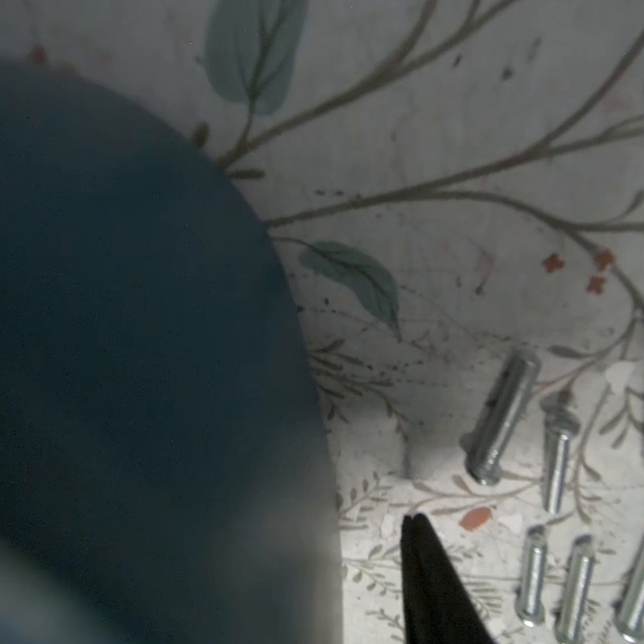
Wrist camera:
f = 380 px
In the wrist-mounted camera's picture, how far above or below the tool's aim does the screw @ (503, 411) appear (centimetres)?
2.9 cm up relative to the gripper axis.
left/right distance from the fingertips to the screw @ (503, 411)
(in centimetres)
Roughly 3.0 cm to the right.
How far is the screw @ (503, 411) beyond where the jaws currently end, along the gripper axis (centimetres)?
0.9 cm from the fingertips.
